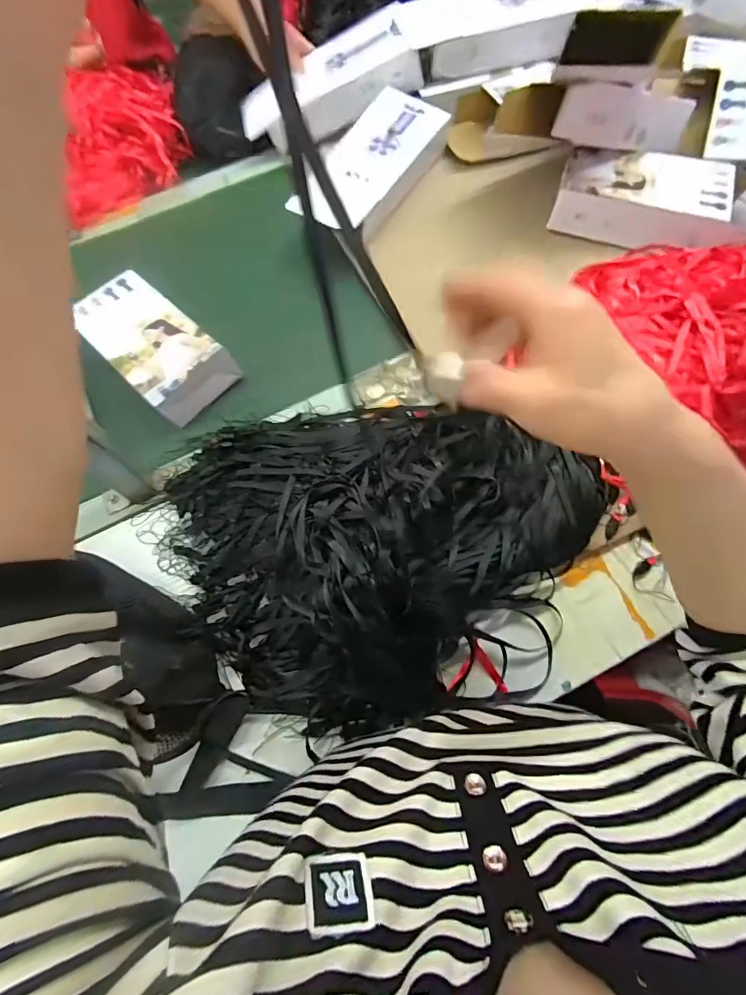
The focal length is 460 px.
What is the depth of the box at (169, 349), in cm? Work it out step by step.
Opposite edges: (95, 289), (215, 402)
Physical span ≈ 18.6 cm
Apparent span = √((215 − 95)² + (402 − 289)²) = 165 px
Depth = focal length × physical span / apparent span = 460 × 18.6 / 165 = 51.9 cm
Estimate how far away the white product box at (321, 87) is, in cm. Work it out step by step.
Opposite edges: (245, 135), (411, 43)
Physical span ≈ 26.9 cm
Apparent span = √((411 − 245)² + (135 − 43)²) = 190 px
Depth = focal length × physical span / apparent span = 460 × 26.9 / 190 = 65.1 cm
